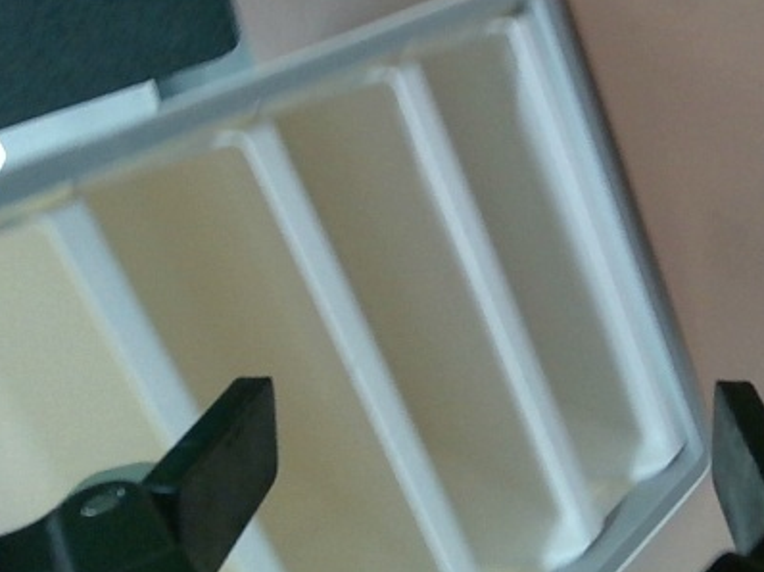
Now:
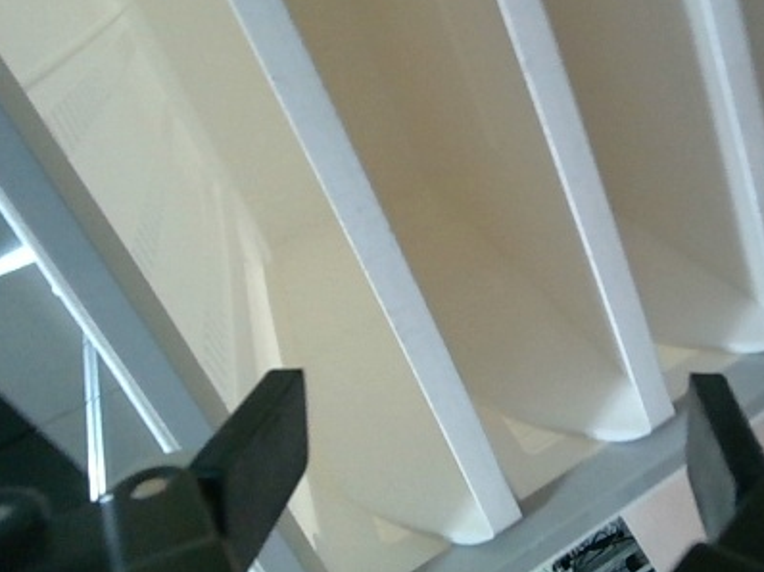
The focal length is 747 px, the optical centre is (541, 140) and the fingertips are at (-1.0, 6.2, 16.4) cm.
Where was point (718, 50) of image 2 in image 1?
[500, 324]
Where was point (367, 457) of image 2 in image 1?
out of view
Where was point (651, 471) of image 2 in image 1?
out of view
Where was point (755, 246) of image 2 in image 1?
[552, 470]
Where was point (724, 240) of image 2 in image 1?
[530, 467]
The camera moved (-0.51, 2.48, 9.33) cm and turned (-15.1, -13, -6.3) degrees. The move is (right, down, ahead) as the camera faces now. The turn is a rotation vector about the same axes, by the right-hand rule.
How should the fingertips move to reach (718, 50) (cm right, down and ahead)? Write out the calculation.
Same point in image 1: (500, 324)
Lens distortion: small
With the camera's turn undone = (500, 324) rotated by (15.1, 13, 6.3) degrees = (661, 128)
Parallax in y = 128 - 50 = 78 px
Pixels from centre = 128 - 140 = -12 px
Depth = (focal length × move down - pixels from centre × move ahead) / parallax = (747 × 2.48 - (-12) × 9.33) / 78 = (1852.56 - (-111.96)) / 78 = 1964.52 / 78 = 25.2 cm
Right of the camera = (x - centre x) × depth / focal length = (718 - 541) × 25.2 / 747 = 6.0 cm
Down from the camera = (y - centre y) × depth / focal length = (50 - 140) × 25.2 / 747 = -3.0 cm
Offset = (right, down, depth) - fingertips = (6.0, -3.0, 25.2) - (-1.0, 6.2, 16.4) = (7.0, -9.2, 8.8) cm
Between the fingers? no
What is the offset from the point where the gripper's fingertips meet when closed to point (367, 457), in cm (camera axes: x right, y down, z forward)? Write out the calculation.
Same point in image 1: out of view, so can't triangulate
Depth by eye ≈ 29.5 cm
Right of the camera = (x - centre x) × depth / focal length = (367 - 541) × 29.5 / 747 = -6.9 cm
Down from the camera = (y - centre y) × depth / focal length = (457 - 140) × 29.5 / 747 = 12.5 cm
Offset = (right, down, depth) - fingertips = (-6.9, 12.5, 29.5) - (-1.0, 6.2, 16.4) = (-5.9, 6.3, 13.1) cm
Between the fingers? no
